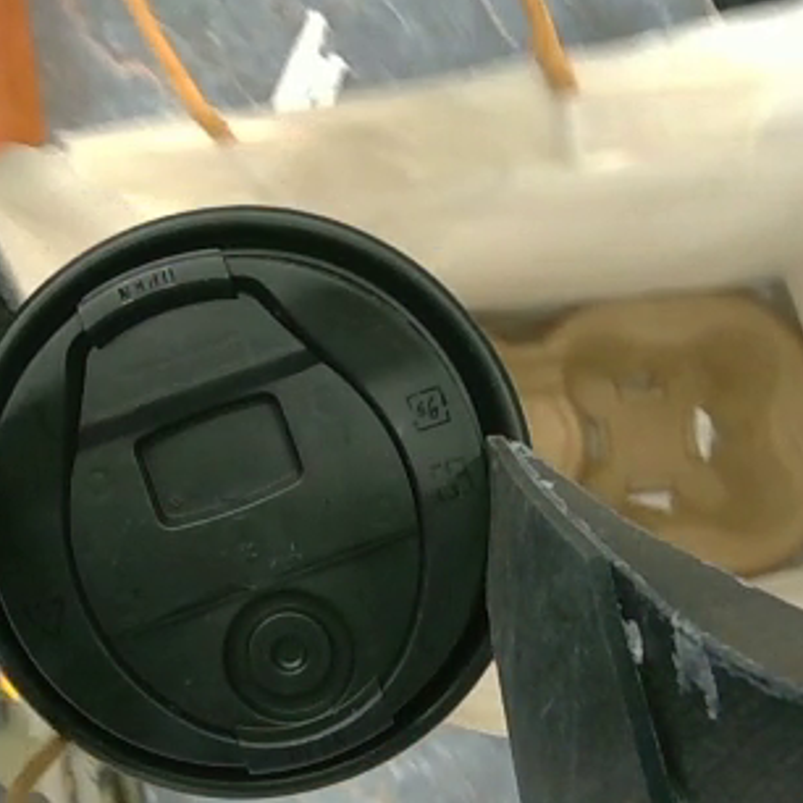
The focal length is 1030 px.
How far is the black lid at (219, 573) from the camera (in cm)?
14.3
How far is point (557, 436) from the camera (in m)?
0.406
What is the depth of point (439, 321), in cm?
14.6
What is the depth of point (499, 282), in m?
0.356
